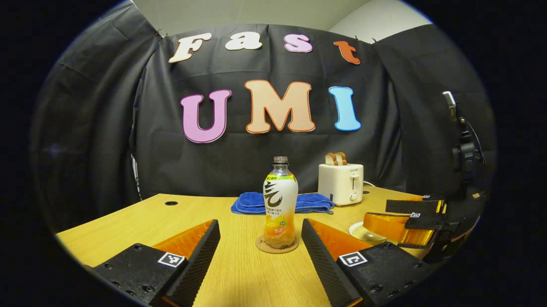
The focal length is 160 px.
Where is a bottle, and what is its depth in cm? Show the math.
Position in the image: (280, 188)
Endpoints: (264, 202), (296, 202)
Apparent size = 296 - 264 = 32 px
Physical size: about 5.2 cm
Depth = focal length * physical size / apparent size = 160 * 5.2 / 32 = 26.0 cm
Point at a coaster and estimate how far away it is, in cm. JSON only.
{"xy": [260, 243], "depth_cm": 27.4}
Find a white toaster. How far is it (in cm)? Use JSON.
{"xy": [339, 177], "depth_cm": 47.0}
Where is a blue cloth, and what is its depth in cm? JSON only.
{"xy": [313, 202], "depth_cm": 47.2}
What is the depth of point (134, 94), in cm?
61.5
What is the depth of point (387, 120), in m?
0.72
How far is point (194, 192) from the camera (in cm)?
68.9
